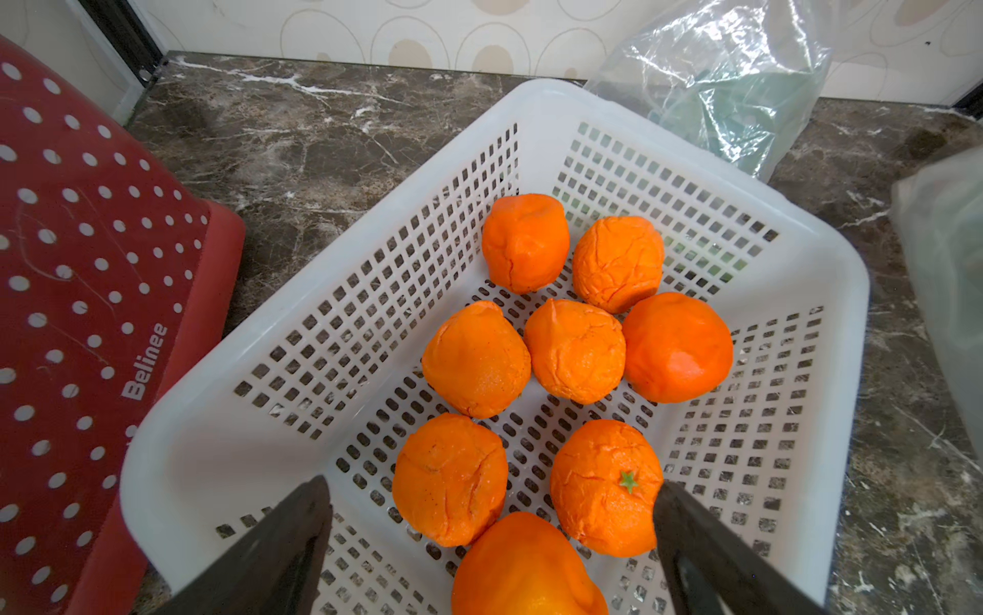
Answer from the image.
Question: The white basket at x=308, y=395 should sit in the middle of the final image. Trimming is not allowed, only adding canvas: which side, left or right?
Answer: Left

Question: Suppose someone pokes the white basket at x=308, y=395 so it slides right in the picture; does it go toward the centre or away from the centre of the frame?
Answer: Toward the centre

